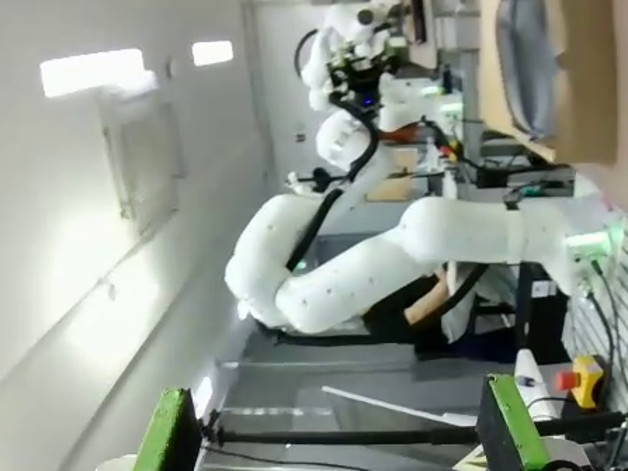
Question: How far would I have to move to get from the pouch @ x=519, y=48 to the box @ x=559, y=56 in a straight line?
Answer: roughly 0.08 metres

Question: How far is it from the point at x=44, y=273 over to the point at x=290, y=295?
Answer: roughly 1.66 metres

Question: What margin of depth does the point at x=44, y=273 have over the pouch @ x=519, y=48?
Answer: roughly 1.53 metres

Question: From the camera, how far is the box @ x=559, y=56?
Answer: roughly 0.50 metres

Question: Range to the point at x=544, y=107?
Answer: roughly 0.57 metres

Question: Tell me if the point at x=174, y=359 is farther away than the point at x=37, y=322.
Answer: yes

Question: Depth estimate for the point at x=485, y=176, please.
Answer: roughly 2.38 metres

